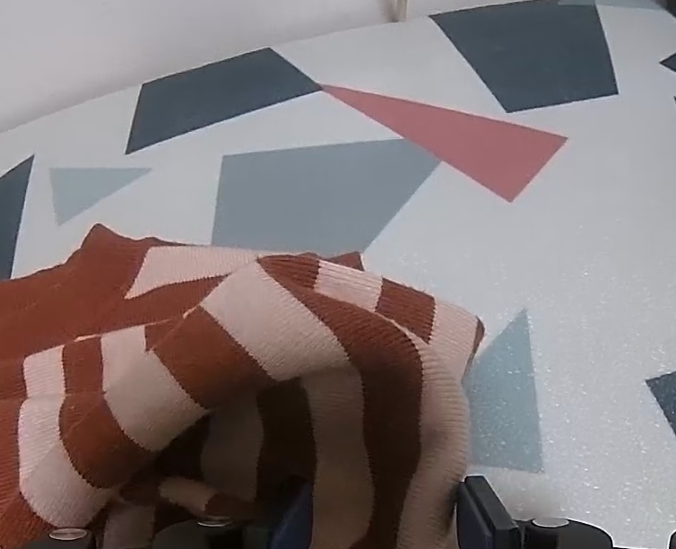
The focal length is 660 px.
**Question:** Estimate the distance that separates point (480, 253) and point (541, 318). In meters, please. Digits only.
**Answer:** 0.038

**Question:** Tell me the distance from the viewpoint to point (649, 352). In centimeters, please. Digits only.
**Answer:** 20.9

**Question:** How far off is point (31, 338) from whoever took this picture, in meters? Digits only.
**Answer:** 0.256

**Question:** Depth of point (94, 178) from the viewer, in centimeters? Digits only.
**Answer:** 33.2

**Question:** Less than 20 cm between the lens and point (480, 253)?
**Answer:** no

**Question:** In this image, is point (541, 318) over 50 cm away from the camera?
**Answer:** no

